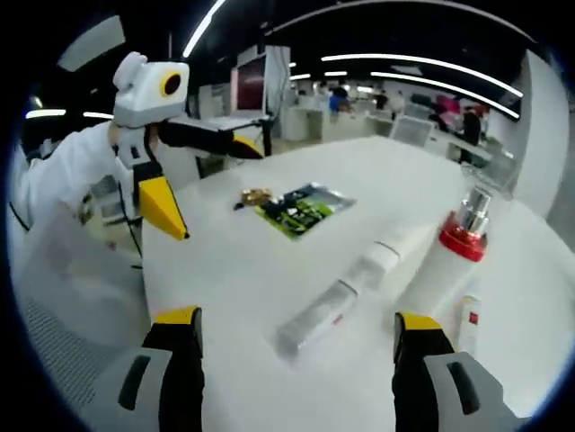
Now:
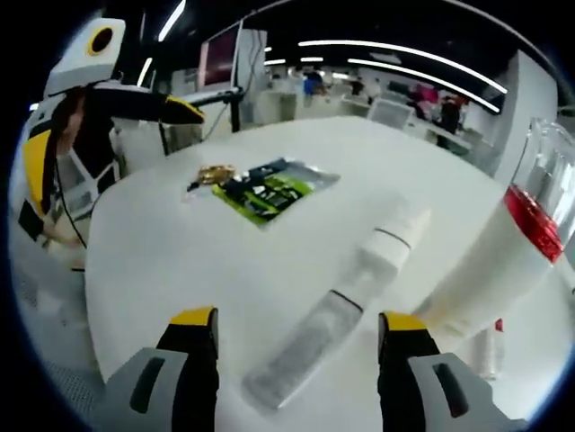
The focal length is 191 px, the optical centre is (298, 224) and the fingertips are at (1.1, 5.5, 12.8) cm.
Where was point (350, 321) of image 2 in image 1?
[348, 300]
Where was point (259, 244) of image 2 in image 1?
[291, 254]
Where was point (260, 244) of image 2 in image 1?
[292, 254]
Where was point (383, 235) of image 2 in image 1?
[380, 246]
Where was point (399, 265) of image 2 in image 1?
[387, 268]
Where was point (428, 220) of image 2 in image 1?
[424, 235]
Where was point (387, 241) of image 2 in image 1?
[382, 251]
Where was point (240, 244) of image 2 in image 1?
[278, 251]
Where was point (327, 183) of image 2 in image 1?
[345, 206]
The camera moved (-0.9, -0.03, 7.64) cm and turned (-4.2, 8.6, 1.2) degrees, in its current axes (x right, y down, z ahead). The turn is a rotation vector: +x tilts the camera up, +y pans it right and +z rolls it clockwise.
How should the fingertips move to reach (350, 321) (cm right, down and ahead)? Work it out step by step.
Match in image 1: (348, 300)
Lens distortion: too large to triangulate
Depth ≈ 10.1 cm
Right of the camera ≈ 3.1 cm
Down from the camera ≈ 5.8 cm
From the fingertips = (right, down, depth) - fingertips = (3.1, 5.8, 10.1) - (1.1, 5.5, 12.8) = (2.0, 0.3, -2.7) cm
Between the fingers? maybe
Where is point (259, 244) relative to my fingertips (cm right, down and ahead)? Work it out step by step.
Match in image 1: (291, 254)
Lens distortion: small
Without the rotation = (291, 254) rotated by (4.2, -8.6, -1.2) degrees = (263, 241)
Shift in x = 263 - 259 = 4 px, too small to triangulate
Depth ≈ 17.9 cm
Right of the camera = (x - centre x) * depth / focal length = (259 - 298) * 17.9 / 191 = -3.7 cm
Down from the camera = (y - centre y) * depth / focal length = (244 - 224) * 17.9 / 191 = 1.9 cm
From the fingertips = (right, down, depth) - fingertips = (-3.7, 1.9, 17.9) - (1.1, 5.5, 12.8) = (-4.8, -3.6, 5.1) cm
Between the fingers? no
